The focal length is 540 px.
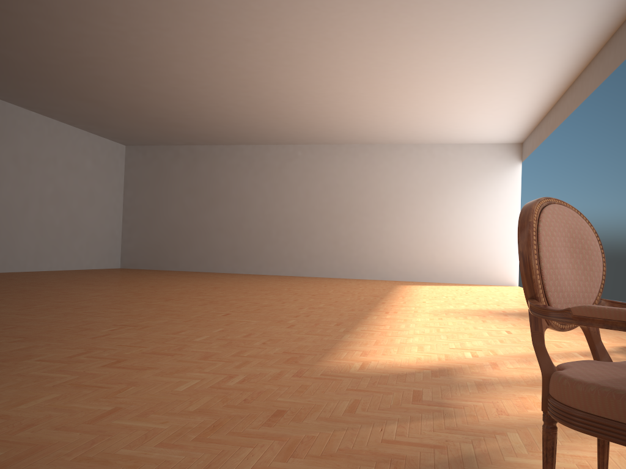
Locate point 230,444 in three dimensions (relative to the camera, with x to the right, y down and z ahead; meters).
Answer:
(-0.31, 0.76, 2.03)

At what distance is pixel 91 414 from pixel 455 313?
18.2 feet

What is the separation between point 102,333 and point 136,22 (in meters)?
5.32

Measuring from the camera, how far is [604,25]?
294 inches

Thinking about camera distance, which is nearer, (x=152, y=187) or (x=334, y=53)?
(x=334, y=53)

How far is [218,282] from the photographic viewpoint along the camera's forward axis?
11950 mm

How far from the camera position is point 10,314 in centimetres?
546

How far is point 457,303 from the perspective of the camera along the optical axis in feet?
28.7

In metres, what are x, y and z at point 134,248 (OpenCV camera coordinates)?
(-5.76, 0.23, 17.51)

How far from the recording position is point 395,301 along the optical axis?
854cm

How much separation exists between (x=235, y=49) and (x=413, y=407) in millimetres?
7554

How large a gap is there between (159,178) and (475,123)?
989cm

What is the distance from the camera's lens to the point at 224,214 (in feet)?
55.5

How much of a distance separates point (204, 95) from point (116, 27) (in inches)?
137

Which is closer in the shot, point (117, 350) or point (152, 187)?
point (117, 350)

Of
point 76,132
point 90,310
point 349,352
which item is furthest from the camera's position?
point 76,132

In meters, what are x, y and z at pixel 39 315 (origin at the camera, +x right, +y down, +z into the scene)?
(-2.75, 0.75, 5.45)

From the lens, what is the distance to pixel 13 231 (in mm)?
13028

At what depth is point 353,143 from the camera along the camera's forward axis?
15963 millimetres

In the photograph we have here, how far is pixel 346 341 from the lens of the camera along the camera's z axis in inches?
177

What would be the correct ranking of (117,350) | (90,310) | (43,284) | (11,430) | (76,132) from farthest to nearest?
(76,132) > (43,284) > (90,310) > (117,350) > (11,430)

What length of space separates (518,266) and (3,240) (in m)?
13.2

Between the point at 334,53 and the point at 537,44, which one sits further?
the point at 334,53
